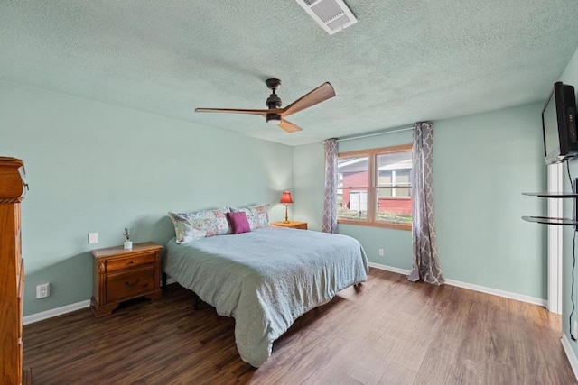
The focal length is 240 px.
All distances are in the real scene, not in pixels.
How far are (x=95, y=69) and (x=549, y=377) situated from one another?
4.29 m

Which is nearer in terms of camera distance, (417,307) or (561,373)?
(561,373)

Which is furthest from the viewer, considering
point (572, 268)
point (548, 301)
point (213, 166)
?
point (213, 166)

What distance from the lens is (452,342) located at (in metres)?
2.12

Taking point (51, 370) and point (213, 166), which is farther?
point (213, 166)

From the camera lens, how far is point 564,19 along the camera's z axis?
4.86 ft

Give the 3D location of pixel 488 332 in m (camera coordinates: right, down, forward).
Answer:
(1.86, 1.31, 2.26)

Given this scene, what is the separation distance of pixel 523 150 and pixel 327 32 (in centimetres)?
291

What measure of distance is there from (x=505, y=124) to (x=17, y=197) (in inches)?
169

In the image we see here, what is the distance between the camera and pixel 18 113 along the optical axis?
7.80ft

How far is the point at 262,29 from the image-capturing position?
1.59m

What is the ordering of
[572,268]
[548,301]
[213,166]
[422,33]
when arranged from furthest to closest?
[213,166], [548,301], [572,268], [422,33]

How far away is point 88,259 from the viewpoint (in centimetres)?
276

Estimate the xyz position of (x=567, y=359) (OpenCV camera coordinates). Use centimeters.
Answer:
(217, 130, 188)

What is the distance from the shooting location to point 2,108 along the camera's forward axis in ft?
7.55

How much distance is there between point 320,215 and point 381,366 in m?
3.23

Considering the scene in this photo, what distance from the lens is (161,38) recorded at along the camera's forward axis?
168 cm

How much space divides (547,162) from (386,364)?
229cm

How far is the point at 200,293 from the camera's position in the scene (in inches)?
94.1

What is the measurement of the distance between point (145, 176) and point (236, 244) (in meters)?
1.56

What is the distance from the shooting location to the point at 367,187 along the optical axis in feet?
14.2

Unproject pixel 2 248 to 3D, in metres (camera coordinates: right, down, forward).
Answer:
(-0.94, 0.18, 0.79)

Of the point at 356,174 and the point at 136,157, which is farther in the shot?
the point at 356,174
